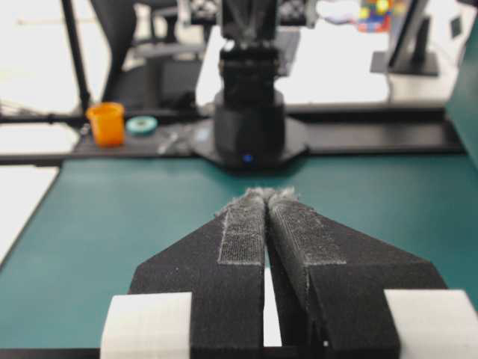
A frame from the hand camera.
The image puts the orange cup at a depth of 77.9 cm.
The physical width of the orange cup comes out to 5.1 cm.
